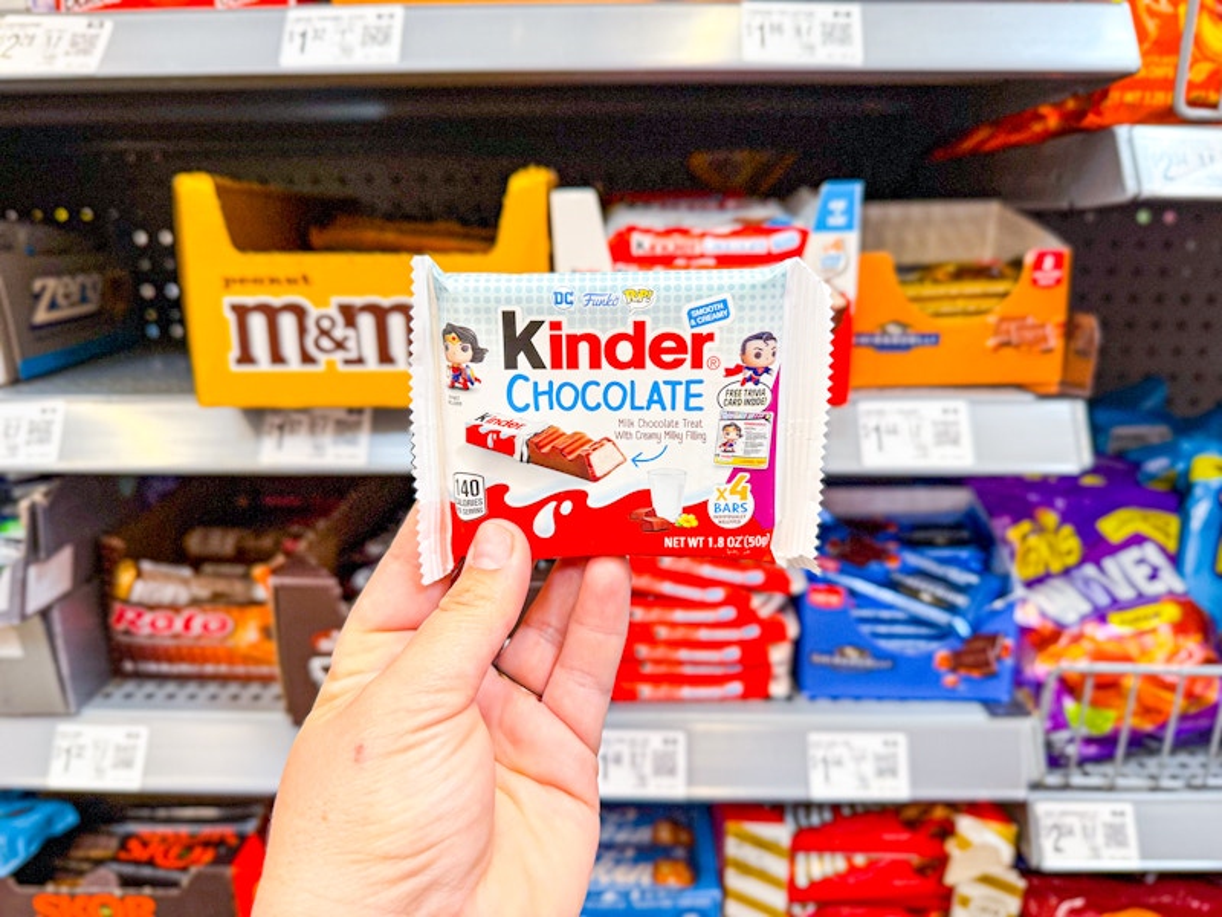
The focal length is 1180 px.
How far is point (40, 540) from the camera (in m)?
0.721
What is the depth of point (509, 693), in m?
0.602
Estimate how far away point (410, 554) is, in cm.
56.9
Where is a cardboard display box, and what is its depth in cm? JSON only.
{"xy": [315, 295], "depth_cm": 65.5}
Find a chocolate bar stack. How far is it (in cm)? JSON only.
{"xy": [709, 631], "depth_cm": 74.1}
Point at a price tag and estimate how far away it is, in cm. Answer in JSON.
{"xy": [316, 437], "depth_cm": 69.1}
